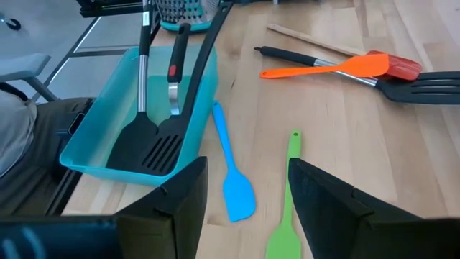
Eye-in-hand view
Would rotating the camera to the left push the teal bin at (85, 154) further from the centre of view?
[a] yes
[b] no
b
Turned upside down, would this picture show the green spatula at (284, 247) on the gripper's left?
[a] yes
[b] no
a
